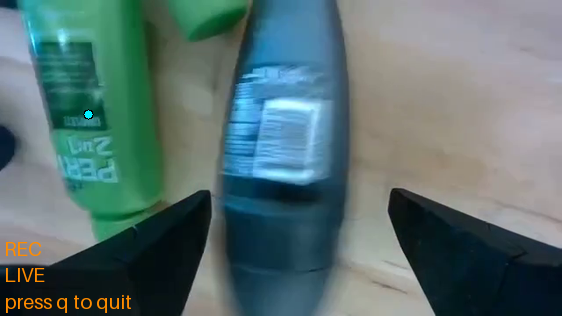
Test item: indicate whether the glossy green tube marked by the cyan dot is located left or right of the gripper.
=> Left
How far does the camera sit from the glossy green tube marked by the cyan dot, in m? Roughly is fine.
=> 0.10m
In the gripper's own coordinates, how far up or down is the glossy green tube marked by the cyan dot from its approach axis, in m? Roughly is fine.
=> Up 0.04m
